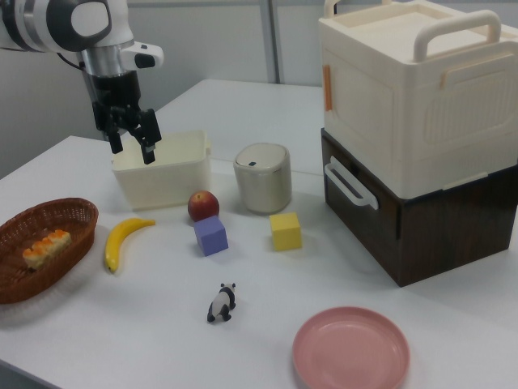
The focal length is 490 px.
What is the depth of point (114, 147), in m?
0.942
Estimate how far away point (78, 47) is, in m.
0.722
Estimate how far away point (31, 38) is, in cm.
70.9
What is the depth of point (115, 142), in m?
0.941
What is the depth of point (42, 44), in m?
0.712
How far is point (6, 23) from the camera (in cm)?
71.2
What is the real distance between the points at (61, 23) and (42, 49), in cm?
6.6
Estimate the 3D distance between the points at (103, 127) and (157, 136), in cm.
13.5
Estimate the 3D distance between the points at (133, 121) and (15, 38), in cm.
22.2
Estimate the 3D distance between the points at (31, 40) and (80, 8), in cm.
8.9
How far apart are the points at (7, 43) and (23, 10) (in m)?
0.073
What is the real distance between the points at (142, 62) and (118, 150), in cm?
20.6
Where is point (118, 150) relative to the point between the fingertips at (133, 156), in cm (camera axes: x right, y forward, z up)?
-3.5, 2.1, 1.4
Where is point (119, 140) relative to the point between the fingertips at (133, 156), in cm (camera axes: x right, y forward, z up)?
-3.2, 1.7, 3.3
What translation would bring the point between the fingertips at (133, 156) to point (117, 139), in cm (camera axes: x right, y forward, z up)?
-3.5, 1.4, 3.4
